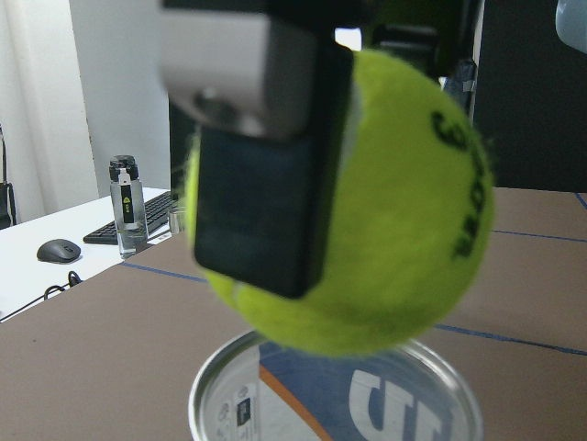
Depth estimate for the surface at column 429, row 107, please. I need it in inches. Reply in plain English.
The z-distance from the camera to the surface at column 429, row 107 is 3.7 inches.

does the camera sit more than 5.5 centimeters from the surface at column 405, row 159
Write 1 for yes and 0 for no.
1

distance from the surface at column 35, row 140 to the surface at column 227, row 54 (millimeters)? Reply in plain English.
Measured in 3D, the distance from the surface at column 35, row 140 to the surface at column 227, row 54 is 2654 millimeters.

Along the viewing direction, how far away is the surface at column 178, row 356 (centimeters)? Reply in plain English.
In camera coordinates, the surface at column 178, row 356 has a depth of 47.8 centimeters.

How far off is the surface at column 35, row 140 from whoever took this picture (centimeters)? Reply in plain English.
Looking through the camera, the surface at column 35, row 140 is about 229.3 centimeters away.

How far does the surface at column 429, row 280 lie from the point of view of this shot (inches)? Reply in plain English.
Looking through the camera, the surface at column 429, row 280 is about 4.0 inches away.

